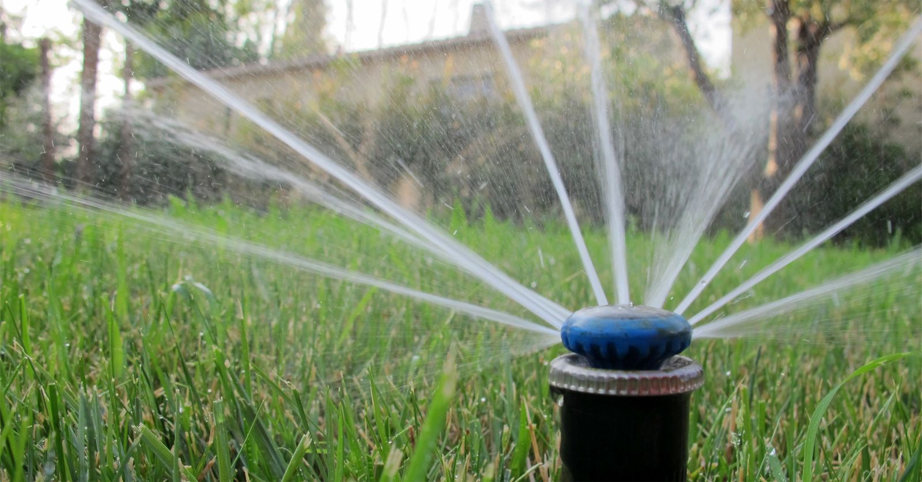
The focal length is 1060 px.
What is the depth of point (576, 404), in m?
0.211
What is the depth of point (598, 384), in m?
0.204
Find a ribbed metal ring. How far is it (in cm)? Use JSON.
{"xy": [625, 380], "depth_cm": 20.3}
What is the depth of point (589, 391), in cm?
20.5
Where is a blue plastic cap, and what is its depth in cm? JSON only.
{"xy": [626, 336], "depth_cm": 20.2}
